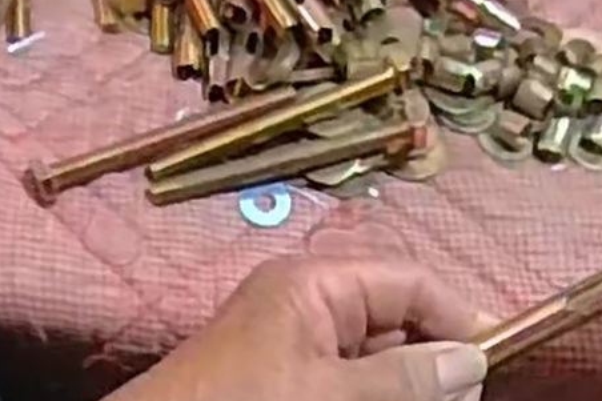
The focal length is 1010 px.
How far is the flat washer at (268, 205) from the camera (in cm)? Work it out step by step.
Endpoints: (237, 205), (292, 205)
Real size ≈ 2.1 cm
Apparent size = 292 - 237 = 55 px
Depth = focal length · real size / apparent size = 1010 · 2.1 / 55 = 38.6 cm
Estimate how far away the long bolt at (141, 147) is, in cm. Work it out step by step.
Endpoints: (28, 194), (287, 89)
Real size ≈ 10.7 cm
Apparent size = √((287 - 28)² + (194 - 89)²) = 279 px
Depth = focal length · real size / apparent size = 1010 · 10.7 / 279 = 38.7 cm
